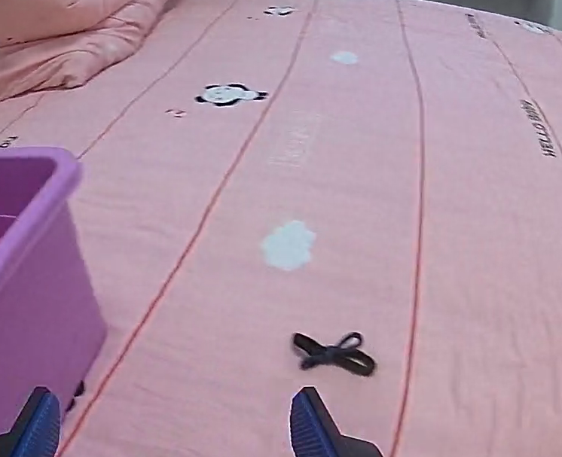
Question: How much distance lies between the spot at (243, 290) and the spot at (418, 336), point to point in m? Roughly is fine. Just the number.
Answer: 0.18

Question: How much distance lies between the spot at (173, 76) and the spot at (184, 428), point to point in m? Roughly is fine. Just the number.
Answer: 0.74

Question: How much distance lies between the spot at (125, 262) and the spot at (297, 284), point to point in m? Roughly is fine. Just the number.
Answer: 0.19

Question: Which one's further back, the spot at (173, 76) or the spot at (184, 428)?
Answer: spot at (173, 76)

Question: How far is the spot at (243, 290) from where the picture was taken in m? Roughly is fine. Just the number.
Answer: 0.46

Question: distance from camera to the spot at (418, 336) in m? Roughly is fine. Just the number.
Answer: 0.41

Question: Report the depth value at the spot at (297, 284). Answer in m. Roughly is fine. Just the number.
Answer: 0.46

